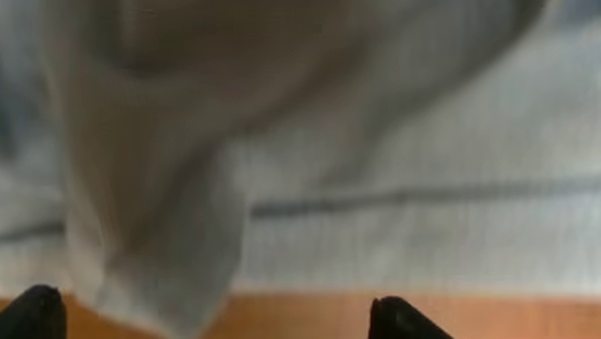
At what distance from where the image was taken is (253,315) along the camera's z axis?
14.6cm

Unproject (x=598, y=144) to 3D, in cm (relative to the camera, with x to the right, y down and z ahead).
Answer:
(5.3, -0.5, 11.6)

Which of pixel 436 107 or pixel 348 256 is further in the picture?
pixel 348 256

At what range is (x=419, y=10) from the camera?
0.102 meters

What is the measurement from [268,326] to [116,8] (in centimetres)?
8.4

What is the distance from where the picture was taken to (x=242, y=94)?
0.109 metres

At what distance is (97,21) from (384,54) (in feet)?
0.166

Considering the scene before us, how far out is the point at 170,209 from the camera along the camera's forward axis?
0.120 m

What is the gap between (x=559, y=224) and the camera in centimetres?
12.7

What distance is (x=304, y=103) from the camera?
11.0 cm

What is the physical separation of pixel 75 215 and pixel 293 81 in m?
0.055

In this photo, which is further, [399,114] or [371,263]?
[371,263]

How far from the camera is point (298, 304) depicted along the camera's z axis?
0.470ft

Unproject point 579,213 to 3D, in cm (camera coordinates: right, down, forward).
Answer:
(5.3, 0.8, 12.5)

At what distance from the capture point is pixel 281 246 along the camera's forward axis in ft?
0.428

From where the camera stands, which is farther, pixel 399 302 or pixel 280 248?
pixel 280 248

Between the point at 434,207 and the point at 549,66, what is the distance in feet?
0.114

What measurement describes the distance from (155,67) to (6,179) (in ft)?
0.145

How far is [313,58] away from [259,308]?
0.066 metres

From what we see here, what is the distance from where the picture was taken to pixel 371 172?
0.120 metres

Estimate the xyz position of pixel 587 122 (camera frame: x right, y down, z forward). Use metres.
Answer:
(0.050, -0.009, 0.113)
